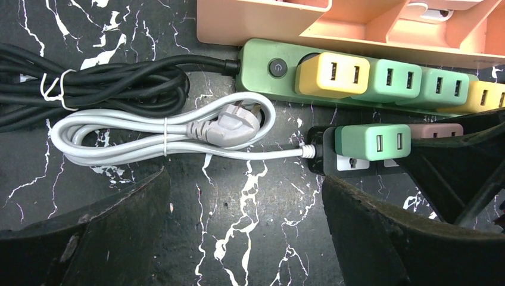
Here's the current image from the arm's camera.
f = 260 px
[request] Up or down in the image: which way must the free white outlet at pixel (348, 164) move to reach the green power strip?
[reply] up
[request] On which side of the free white outlet does the gripper appear in the picture, right or left?
[reply] left
[request] Horizontally, relative to the free white outlet, is the green power strip left or right in the picture?
[reply] left
